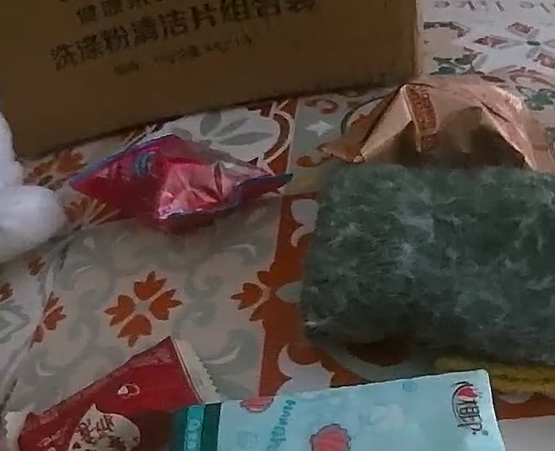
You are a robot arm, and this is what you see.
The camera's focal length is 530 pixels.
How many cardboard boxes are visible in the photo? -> One.
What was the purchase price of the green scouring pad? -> The photo cannot show this.
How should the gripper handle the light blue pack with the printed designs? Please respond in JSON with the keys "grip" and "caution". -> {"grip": "Close gently across the sides of the pack", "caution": "Avoid squeezing hard, as the soft packaging may crease or tear"}
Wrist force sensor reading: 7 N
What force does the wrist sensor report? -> 7 N.
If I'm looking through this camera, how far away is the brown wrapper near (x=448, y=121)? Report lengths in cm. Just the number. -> 17.4
